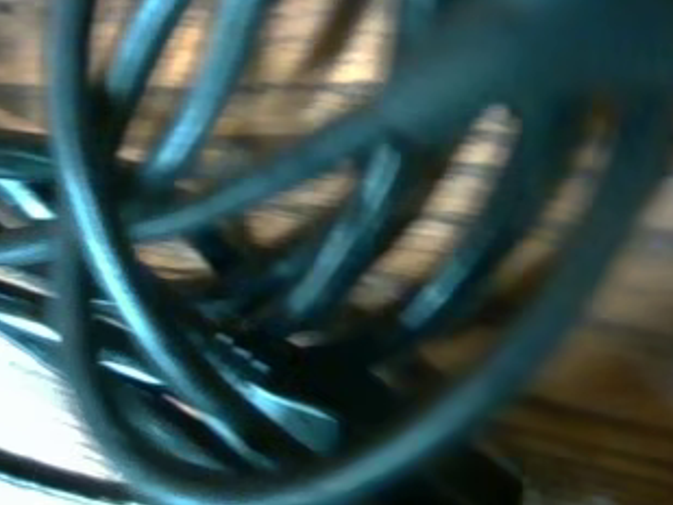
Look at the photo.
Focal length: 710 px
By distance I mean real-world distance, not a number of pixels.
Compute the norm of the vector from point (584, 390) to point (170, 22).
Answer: 5.6 cm.
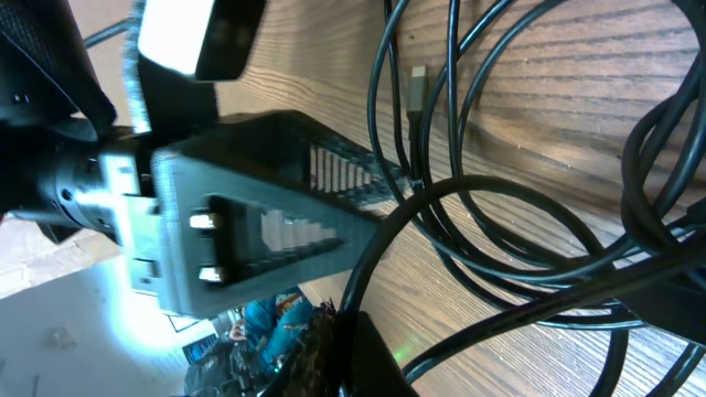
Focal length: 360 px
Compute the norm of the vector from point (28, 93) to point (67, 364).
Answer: 263.3 cm.
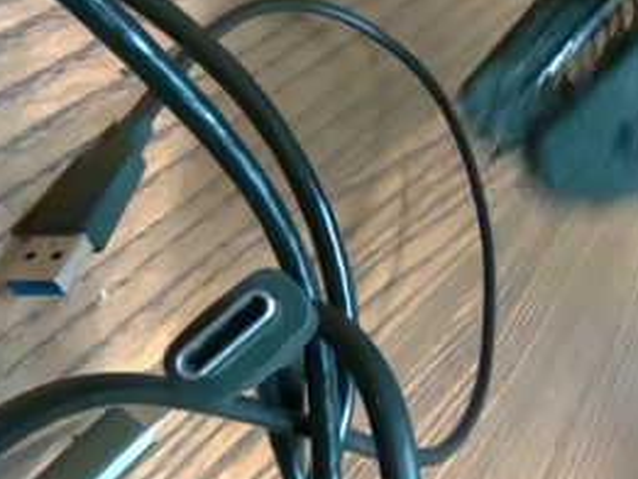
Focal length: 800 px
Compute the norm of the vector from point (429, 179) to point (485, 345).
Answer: 7.0 cm.
